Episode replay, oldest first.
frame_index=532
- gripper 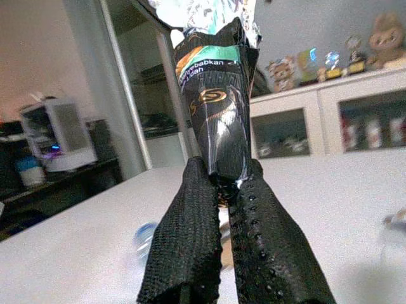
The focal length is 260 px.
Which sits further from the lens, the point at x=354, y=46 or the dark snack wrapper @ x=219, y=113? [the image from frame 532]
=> point at x=354, y=46
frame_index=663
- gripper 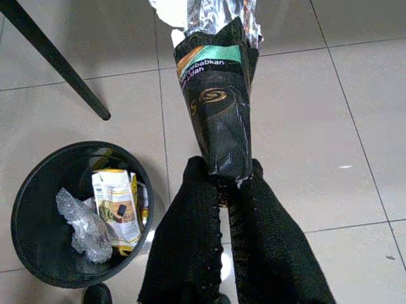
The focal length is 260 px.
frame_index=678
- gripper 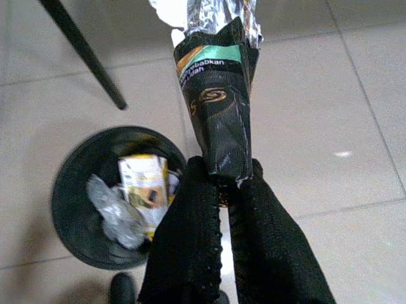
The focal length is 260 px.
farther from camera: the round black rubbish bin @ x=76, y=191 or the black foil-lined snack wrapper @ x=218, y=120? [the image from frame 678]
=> round black rubbish bin
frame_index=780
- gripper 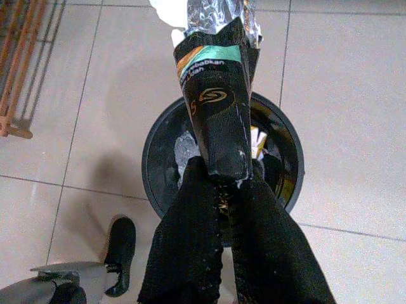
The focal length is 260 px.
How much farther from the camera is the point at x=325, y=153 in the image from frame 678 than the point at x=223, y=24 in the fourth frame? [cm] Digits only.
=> 60.5
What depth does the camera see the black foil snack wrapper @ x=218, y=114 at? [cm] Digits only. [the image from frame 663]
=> 9.3
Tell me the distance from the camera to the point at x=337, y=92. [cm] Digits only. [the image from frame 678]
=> 78.0
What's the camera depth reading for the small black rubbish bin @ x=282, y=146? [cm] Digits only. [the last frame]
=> 45.1
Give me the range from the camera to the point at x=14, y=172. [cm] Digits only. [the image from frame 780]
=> 73.3
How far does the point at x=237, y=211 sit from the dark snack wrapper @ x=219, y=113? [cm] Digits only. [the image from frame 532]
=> 4.2
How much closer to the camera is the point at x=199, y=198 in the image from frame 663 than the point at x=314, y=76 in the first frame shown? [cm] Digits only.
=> 113.0
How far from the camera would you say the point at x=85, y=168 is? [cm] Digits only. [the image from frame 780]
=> 71.1
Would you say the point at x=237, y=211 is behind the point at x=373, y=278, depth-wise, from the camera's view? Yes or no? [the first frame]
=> No
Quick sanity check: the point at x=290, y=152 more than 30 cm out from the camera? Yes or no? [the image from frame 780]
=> Yes
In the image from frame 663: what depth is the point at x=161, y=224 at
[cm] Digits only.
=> 6.7
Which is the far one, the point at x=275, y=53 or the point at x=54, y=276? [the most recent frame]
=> point at x=275, y=53
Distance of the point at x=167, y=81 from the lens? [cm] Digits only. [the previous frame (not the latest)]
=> 80.2
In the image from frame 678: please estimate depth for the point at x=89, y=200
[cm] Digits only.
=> 56.8
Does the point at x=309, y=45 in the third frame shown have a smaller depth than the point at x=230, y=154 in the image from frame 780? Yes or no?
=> No
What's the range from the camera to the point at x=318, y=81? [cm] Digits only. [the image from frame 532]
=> 117.2
